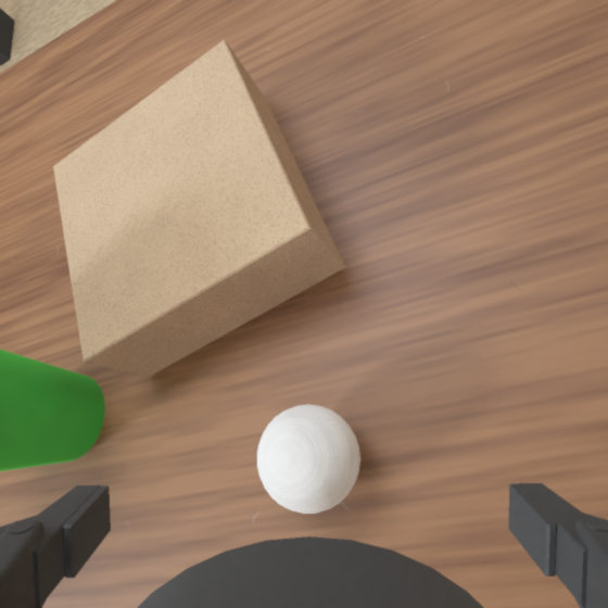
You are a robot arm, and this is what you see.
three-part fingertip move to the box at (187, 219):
Left 6 centimeters, up 9 centimeters, forward 11 centimeters.
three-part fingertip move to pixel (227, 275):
Left 4 centimeters, up 6 centimeters, forward 8 centimeters.
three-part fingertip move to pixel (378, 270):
Right 3 centimeters, up 6 centimeters, forward 11 centimeters.
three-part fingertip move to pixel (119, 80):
Left 15 centimeters, up 21 centimeters, forward 25 centimeters.
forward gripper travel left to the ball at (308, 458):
5 centimeters.
